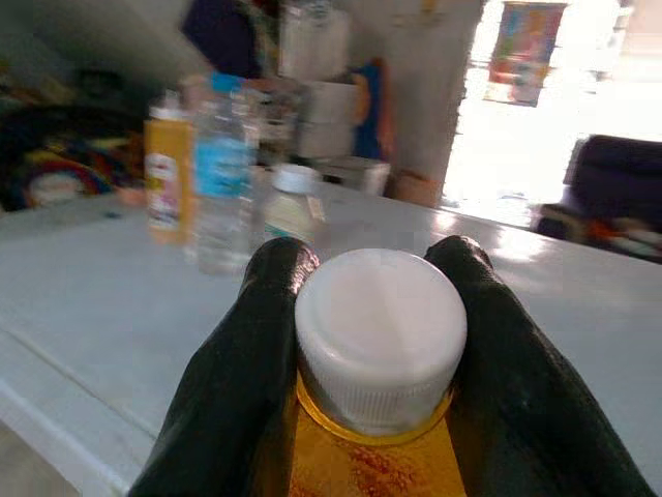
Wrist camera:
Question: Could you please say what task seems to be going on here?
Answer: The black gripper seems to be grasping a bottle by its white cap, perhaps to pick it up or to turn the cap.

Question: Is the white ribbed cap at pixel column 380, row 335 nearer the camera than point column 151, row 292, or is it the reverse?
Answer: the white ribbed cap at pixel column 380, row 335

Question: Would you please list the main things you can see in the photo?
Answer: There are several bottles, a white table, black gripper fingers, a bright window and a dark chair, with blurred clutter in the background.

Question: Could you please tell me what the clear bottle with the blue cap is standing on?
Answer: The white table

